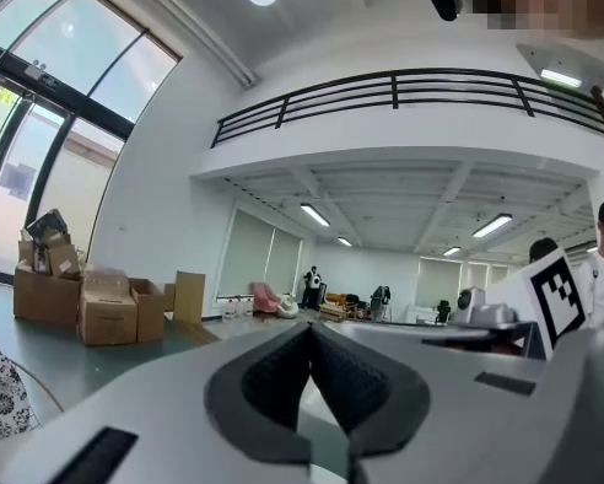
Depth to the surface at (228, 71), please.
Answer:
9 ft.
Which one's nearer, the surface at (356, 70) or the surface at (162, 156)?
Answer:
The surface at (356, 70).
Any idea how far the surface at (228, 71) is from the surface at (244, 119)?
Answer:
5 ft.
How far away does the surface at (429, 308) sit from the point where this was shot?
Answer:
17 ft.
